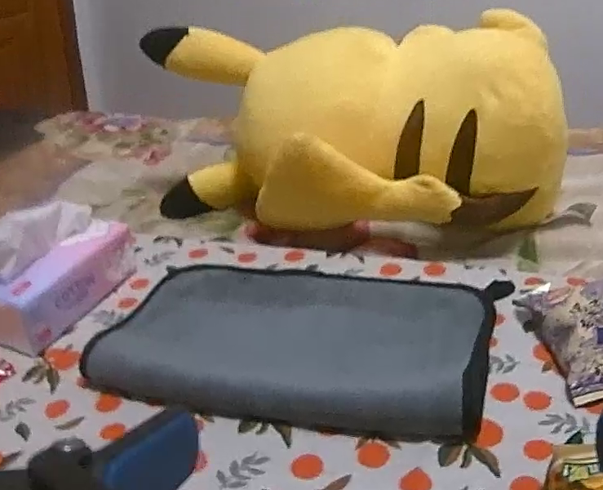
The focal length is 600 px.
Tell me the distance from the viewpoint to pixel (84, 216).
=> ~58.4 centimetres.
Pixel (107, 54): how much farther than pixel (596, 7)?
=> ~59.2 centimetres.
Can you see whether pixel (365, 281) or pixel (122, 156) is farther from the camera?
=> Pixel (122, 156).
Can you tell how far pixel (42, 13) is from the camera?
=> ~178.9 centimetres.
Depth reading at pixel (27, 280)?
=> ~50.4 centimetres.
